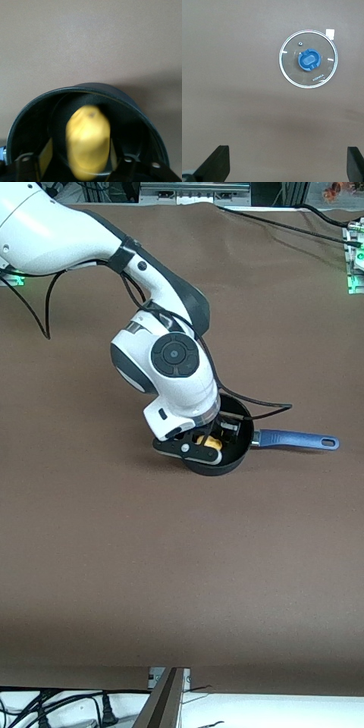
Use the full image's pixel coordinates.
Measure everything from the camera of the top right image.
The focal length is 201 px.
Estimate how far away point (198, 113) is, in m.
0.594
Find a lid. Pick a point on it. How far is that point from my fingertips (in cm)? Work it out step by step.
Where the fingertips would meet: at (289, 150), depth ≈ 16.4 cm
Lid: at (309, 59), depth ≈ 54.0 cm
Forward = object depth - fingertip depth = 54.0 - 16.4 = 37.6 cm
Right of the fingertips ≈ 3.0 cm
Down from the fingertips ≈ -10.4 cm
Distance = √(forward² + right² + down²) = √(37.6² + 3.0² + (-10.4)²) = 39.1 cm
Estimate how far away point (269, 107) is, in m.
0.601
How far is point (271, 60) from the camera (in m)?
0.587
